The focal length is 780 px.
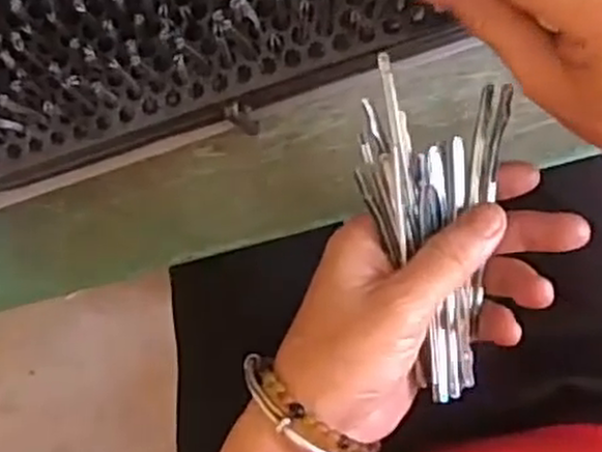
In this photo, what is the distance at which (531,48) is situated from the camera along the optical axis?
29.1cm

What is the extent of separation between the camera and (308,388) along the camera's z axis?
1.008 feet

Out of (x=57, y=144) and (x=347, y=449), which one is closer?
(x=347, y=449)

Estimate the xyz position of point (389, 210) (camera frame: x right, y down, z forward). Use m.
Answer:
(0.035, -0.006, 0.319)

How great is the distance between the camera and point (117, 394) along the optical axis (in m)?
1.102

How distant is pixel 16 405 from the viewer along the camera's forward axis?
1.086 meters

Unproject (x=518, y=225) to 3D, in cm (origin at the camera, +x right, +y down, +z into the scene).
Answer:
(9.0, 0.0, 33.0)

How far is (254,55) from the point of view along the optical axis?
357 millimetres

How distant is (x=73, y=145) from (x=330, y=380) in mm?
168

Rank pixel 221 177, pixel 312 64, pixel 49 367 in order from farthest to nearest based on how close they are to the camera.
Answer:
pixel 49 367 → pixel 221 177 → pixel 312 64

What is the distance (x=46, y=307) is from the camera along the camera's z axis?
42.44 inches

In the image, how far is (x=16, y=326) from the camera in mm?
1072

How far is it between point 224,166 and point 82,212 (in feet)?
0.303

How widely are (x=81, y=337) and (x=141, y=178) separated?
692 millimetres

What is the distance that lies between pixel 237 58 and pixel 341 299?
0.122m

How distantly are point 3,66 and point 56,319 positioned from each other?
0.800 metres

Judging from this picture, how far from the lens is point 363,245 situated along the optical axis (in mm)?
326

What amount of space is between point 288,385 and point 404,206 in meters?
0.087

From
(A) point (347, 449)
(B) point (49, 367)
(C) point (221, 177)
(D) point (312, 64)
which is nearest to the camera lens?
(A) point (347, 449)

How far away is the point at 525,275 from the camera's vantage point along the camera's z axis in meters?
0.321

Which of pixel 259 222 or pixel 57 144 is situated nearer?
pixel 57 144

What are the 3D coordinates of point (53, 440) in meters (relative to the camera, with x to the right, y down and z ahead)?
(-0.353, 0.305, 1.093)
